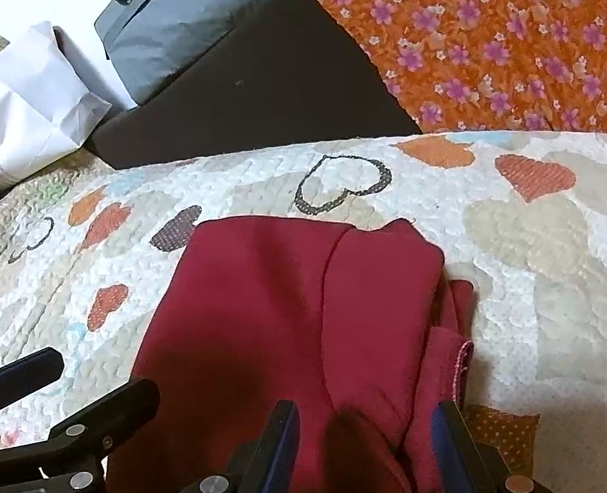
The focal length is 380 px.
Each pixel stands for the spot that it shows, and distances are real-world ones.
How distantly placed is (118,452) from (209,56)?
0.57 meters

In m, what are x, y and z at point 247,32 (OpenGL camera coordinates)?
(-0.092, 0.320, -0.503)

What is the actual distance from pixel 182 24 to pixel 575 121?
0.62m

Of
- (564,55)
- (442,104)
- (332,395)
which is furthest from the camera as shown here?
(442,104)

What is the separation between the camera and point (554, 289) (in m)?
0.24

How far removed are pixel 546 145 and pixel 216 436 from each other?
1.506 ft

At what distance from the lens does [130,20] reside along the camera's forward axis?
0.58 metres

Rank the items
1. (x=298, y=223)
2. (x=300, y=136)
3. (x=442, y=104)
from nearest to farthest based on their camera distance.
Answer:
(x=298, y=223), (x=442, y=104), (x=300, y=136)

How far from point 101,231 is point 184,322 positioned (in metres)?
0.37

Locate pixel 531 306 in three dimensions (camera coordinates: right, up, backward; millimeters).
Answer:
(159, -38, -234)

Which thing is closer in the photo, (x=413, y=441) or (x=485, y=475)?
(x=485, y=475)

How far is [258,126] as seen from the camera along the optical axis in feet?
1.92

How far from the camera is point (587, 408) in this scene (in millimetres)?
167

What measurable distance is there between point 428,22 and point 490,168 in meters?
0.22

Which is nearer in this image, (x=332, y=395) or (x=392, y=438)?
(x=392, y=438)

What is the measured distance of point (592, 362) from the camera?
0.616 feet

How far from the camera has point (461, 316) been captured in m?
0.21

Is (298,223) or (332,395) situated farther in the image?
(298,223)

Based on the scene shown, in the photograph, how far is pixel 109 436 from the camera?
11.1 cm

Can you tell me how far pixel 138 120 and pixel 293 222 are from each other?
1.825 ft

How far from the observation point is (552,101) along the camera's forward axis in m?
0.41

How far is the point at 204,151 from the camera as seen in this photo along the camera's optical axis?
0.64 m

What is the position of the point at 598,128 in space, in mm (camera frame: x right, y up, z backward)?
(397, 189, -405)
